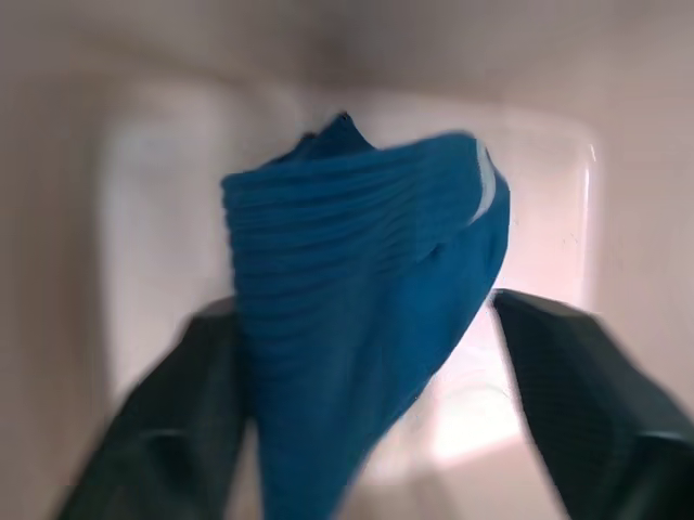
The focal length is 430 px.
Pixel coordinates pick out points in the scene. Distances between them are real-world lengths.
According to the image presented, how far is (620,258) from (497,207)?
0.09 meters

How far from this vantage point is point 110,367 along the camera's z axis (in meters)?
0.12

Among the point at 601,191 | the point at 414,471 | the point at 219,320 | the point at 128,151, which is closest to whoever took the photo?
the point at 219,320

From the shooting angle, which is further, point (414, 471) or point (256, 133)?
point (414, 471)

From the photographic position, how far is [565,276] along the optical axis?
7.65 inches

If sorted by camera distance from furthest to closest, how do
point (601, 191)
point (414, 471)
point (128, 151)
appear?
point (601, 191) > point (414, 471) > point (128, 151)

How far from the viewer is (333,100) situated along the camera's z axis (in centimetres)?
14.1

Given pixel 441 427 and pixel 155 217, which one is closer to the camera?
pixel 155 217

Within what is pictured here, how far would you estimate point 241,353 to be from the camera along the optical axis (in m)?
0.07

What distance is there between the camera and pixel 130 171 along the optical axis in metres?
0.12

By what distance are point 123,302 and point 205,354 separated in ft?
0.24

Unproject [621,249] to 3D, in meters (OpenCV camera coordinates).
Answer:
(0.127, -0.004, 0.194)

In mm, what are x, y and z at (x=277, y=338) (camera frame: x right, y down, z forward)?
(-12, 14, 74)

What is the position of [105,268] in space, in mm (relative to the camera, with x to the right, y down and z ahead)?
(-69, 3, 120)

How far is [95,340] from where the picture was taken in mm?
121

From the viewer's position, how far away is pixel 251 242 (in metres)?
0.07

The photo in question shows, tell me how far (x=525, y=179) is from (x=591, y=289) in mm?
66

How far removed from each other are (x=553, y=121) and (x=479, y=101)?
0.04 meters

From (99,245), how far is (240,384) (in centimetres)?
7.4

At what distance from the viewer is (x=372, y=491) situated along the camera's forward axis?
0.16m

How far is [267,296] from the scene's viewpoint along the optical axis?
0.07 meters

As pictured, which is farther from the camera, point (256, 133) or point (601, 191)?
point (601, 191)

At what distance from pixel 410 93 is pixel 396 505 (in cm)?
14.8
